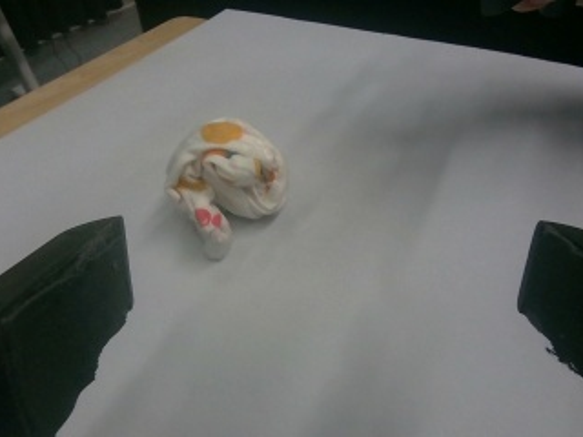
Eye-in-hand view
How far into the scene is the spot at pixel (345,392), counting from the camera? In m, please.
It's roughly 0.205 m from the lens.
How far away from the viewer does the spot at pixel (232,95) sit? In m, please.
0.426 m.
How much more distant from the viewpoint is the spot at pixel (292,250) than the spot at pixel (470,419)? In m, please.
The gap is 0.078 m.
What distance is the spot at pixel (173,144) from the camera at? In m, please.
About 0.363 m.
